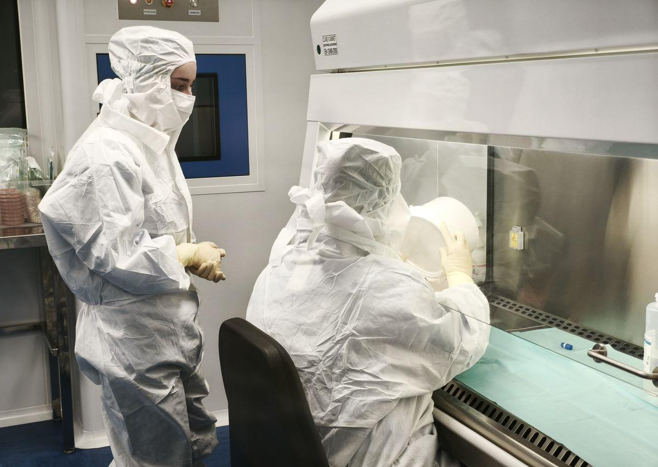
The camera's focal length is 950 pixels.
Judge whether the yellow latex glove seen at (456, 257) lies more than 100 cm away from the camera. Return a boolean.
true
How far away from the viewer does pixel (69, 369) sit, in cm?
about 360.9 cm
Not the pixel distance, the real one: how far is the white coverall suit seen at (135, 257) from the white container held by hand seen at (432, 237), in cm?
about 82.7 cm
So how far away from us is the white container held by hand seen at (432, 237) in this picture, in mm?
about 2352 mm
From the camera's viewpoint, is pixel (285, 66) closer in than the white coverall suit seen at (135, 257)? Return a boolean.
false
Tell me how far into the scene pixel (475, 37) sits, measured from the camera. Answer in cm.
about 202.4 cm
